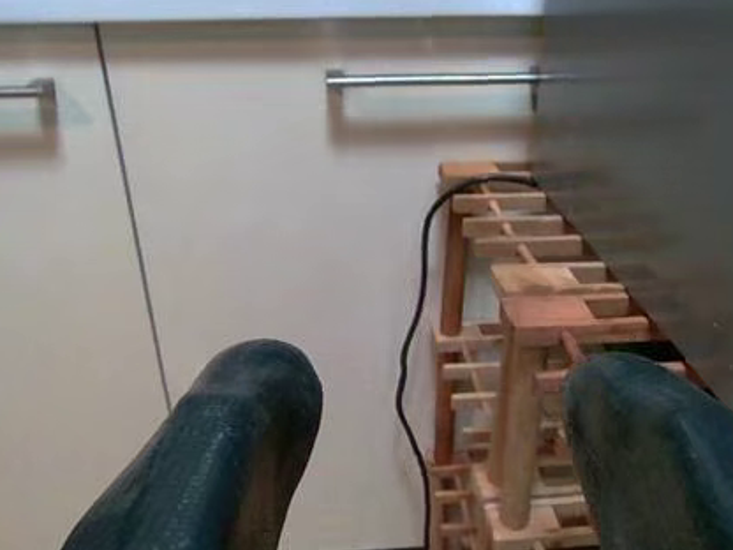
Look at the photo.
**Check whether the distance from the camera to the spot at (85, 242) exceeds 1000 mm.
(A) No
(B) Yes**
(A)

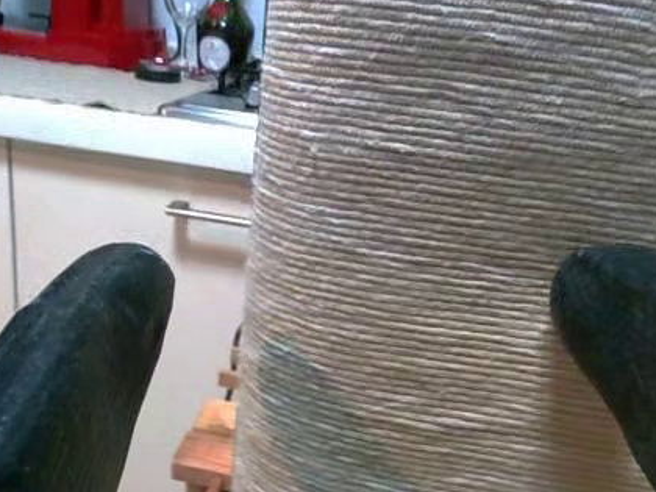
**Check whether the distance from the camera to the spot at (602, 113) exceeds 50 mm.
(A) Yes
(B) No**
(A)

